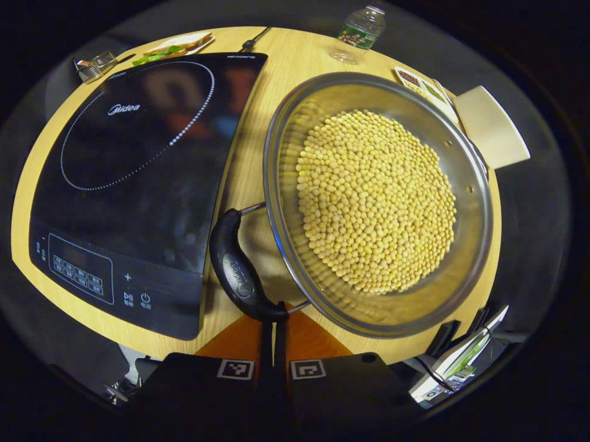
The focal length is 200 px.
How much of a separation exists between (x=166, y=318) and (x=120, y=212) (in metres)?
0.10

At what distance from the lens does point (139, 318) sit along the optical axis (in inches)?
3.96

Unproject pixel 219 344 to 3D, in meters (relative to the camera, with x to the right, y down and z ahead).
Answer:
(-0.036, 0.072, 0.074)

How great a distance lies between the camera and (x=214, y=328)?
0.463 ft

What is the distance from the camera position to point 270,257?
164 mm

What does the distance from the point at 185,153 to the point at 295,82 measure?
0.578 feet

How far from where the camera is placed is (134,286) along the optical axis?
0.10m

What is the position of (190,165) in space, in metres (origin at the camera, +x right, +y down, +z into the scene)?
(-0.077, -0.048, 0.125)

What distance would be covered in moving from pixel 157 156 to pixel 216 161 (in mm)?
53

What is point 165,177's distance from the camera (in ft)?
0.39

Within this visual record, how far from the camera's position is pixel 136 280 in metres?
0.10

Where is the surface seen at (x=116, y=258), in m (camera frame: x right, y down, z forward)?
(-0.139, 0.034, 0.102)

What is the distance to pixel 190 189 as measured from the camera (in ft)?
0.41

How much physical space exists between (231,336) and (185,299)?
0.175ft

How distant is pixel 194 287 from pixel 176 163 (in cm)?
10.7

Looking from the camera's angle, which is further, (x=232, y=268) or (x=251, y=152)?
(x=251, y=152)

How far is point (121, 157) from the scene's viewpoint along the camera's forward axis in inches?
4.29

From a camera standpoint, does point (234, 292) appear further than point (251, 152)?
No

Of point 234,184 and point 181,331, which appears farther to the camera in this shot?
point 234,184

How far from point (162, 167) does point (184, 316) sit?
0.431 ft

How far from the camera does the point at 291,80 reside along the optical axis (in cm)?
18.5
